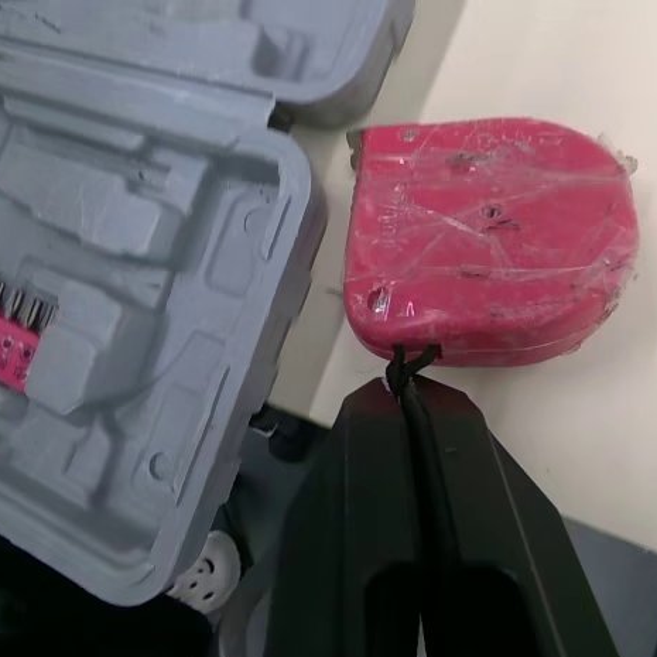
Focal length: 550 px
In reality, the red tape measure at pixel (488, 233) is 55 millimeters wide.
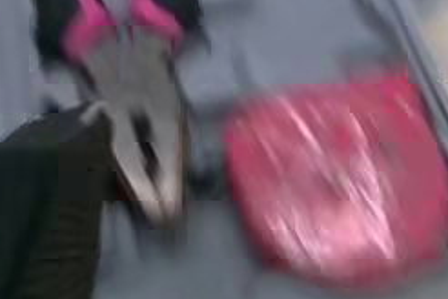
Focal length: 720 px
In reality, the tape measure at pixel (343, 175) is 57 millimeters wide.
